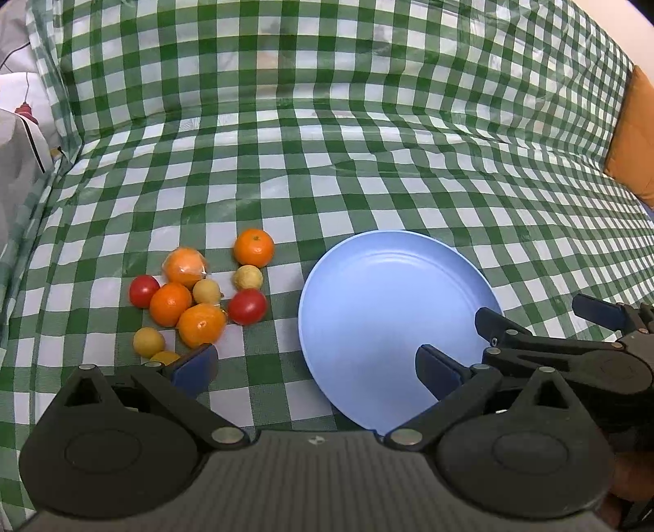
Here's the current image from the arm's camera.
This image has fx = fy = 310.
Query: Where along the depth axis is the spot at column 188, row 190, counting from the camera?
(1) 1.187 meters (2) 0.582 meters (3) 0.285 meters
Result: (3)
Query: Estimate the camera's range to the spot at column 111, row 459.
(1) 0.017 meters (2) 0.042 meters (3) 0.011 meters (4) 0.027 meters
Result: (2)
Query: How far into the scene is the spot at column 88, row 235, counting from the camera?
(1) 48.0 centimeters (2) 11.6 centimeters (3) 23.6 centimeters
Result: (3)
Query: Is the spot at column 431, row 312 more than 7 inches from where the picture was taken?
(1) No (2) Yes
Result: (2)
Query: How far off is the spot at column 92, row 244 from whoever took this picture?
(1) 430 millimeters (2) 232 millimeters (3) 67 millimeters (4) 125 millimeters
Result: (2)
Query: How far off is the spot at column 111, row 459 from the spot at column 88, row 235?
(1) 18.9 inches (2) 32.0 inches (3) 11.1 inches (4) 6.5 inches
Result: (3)
